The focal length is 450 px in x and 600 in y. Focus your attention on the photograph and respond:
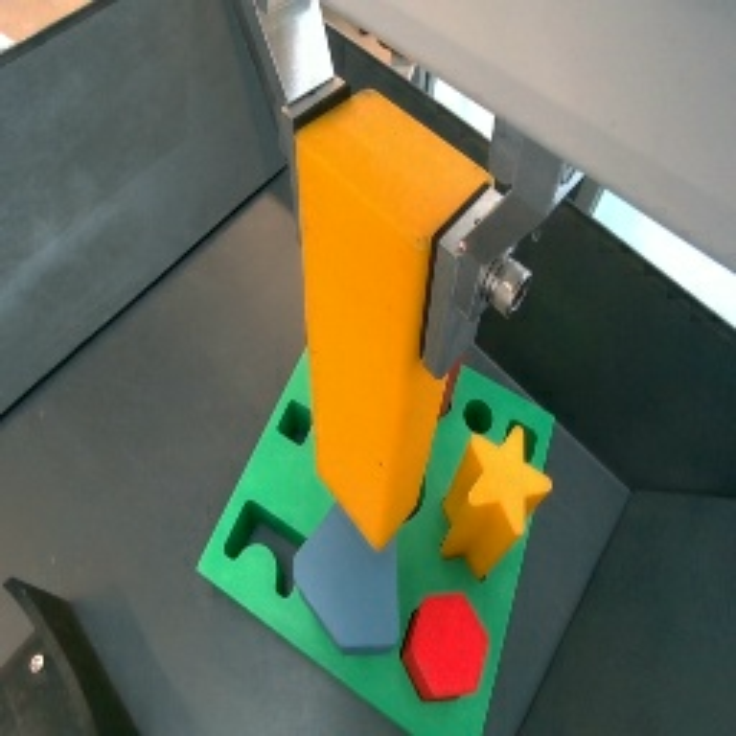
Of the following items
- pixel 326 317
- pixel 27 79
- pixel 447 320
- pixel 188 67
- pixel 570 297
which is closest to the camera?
pixel 447 320

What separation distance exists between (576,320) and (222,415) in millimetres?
349

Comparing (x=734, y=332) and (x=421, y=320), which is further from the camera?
(x=734, y=332)

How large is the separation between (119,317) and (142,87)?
0.645 ft

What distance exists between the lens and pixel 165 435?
0.448 m

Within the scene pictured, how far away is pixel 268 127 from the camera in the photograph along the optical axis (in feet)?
1.899

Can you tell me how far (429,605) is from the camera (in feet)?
0.971

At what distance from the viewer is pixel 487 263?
10.5 centimetres

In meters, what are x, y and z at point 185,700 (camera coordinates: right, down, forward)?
(-0.141, 0.202, 0.359)

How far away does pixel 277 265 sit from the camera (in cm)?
53.3

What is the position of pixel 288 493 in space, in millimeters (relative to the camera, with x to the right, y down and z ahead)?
(-59, 79, 376)

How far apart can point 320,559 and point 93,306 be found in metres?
0.374

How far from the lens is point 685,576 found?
351 mm

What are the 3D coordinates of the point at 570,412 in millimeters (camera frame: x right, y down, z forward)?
(211, 34, 447)

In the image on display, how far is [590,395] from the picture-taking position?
427mm

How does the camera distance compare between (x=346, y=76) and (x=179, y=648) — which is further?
(x=346, y=76)

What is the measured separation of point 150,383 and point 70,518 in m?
0.119

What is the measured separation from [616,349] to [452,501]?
0.186 m

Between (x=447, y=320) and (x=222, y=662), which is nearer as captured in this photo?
(x=447, y=320)

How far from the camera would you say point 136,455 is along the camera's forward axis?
43.9 centimetres

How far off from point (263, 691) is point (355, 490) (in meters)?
0.222

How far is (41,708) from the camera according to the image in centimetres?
34.9

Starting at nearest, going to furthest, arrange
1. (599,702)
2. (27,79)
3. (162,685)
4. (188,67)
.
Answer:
(599,702) → (162,685) → (27,79) → (188,67)
